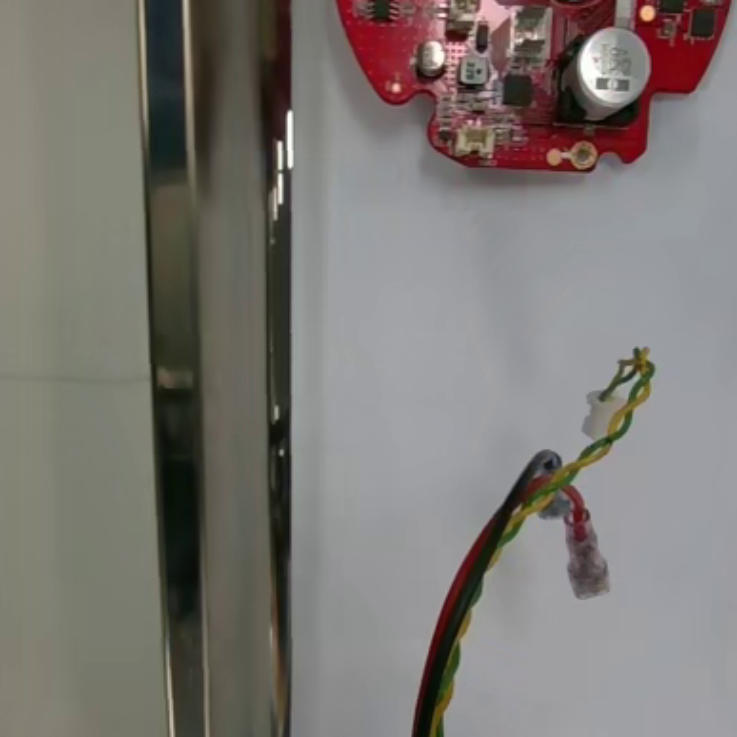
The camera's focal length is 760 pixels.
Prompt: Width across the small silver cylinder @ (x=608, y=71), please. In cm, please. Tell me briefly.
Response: Something like 1.7 cm.

